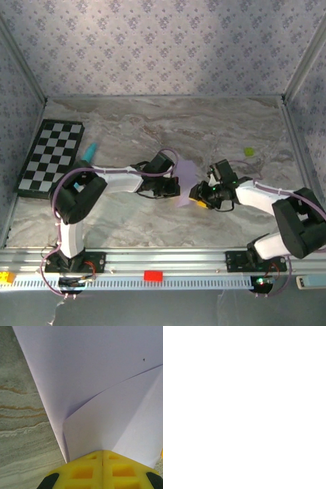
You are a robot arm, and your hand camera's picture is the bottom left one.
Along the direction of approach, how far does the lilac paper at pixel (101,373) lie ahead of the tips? 0.9 cm.
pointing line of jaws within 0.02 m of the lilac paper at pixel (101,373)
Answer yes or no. No.
